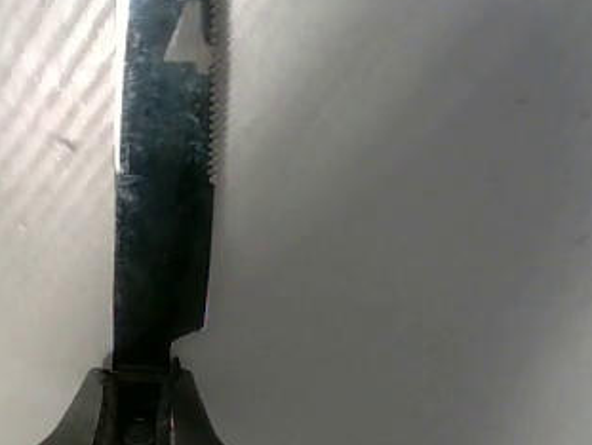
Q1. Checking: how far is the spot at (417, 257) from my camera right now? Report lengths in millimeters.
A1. 138

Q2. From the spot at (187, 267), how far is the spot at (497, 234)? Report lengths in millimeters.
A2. 54

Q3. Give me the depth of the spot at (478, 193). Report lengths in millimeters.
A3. 135

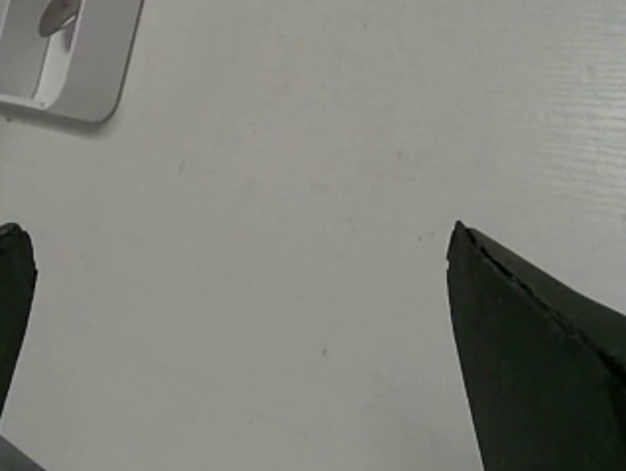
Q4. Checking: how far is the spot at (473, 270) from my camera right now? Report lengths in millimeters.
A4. 134

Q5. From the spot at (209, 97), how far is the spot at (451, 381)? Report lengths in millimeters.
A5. 210

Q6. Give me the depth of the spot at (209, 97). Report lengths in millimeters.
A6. 437

